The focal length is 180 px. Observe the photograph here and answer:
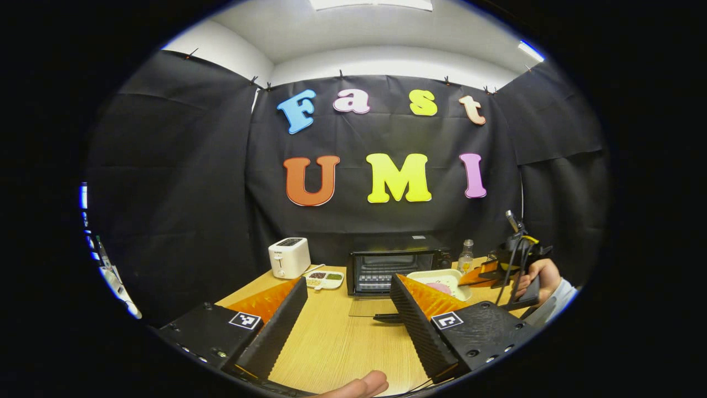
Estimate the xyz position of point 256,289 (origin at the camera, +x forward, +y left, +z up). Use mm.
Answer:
(502, 356, -375)

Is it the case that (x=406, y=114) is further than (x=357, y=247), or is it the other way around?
(x=406, y=114)

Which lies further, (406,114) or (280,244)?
(406,114)

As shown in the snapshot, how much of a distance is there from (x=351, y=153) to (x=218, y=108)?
2.672ft

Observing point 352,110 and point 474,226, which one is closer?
point 474,226

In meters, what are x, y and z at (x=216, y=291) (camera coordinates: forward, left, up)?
(0.560, 0.682, -0.517)

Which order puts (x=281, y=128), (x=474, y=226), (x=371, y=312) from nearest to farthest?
(x=371, y=312)
(x=474, y=226)
(x=281, y=128)

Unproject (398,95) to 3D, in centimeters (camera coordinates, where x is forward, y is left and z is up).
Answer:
(95.3, -29.8, 77.7)

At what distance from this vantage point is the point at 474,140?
87.6 cm

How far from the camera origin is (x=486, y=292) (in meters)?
0.40

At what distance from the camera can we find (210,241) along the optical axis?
60.8 cm

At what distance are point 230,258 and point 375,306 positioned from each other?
2.461ft

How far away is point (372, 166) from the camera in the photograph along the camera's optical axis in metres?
0.92

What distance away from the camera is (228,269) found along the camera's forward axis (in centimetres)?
67.7

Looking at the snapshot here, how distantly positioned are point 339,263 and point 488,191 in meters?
0.97

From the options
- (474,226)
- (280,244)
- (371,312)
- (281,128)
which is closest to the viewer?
(371,312)

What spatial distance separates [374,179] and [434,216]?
39.0cm

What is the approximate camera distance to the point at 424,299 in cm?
9.2

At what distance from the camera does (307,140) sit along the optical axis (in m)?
0.93

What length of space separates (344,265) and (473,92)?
5.549 feet

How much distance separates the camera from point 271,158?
0.91 meters

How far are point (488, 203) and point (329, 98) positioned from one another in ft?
3.96

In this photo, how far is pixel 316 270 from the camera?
2.441 feet
